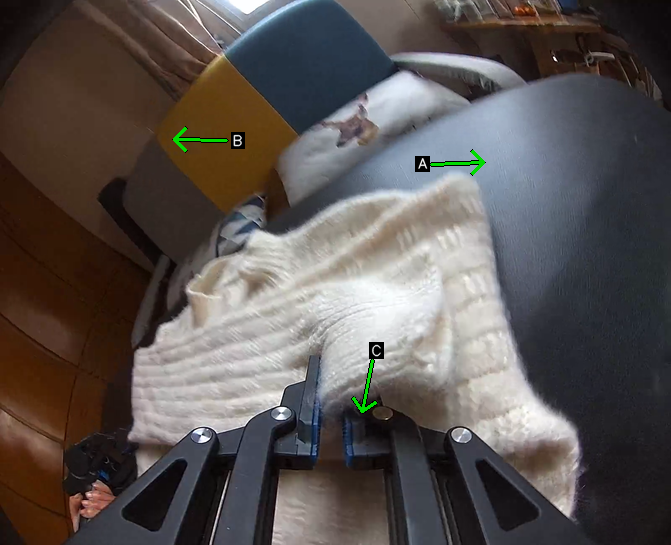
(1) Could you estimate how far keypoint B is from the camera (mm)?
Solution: 646mm
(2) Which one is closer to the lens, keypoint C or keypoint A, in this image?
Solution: keypoint C
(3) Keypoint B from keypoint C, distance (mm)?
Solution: 959mm
